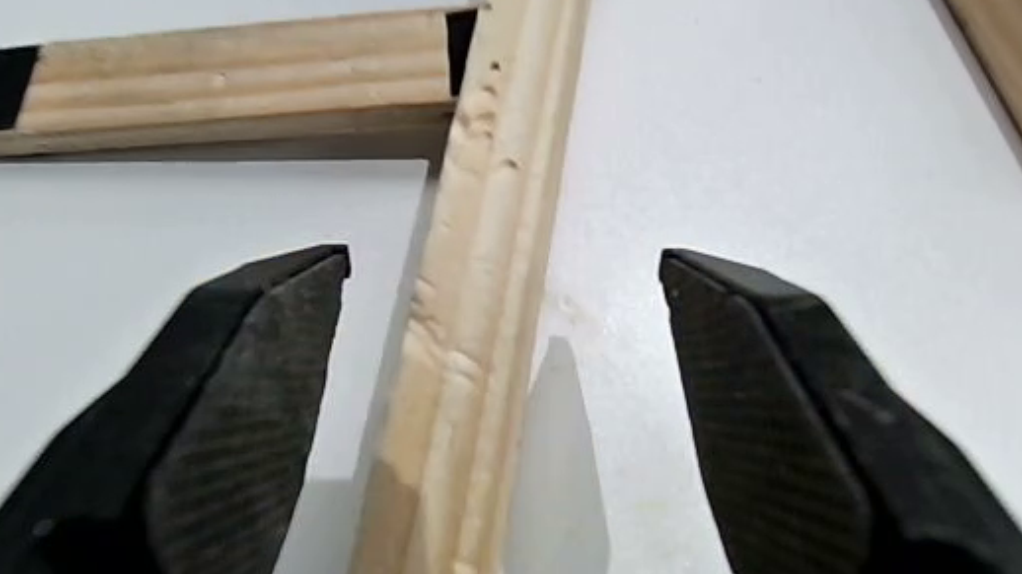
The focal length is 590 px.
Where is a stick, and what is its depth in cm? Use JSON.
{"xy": [440, 478], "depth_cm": 9.1}
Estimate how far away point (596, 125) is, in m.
0.148
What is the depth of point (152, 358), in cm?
6.2
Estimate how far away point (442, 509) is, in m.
0.090
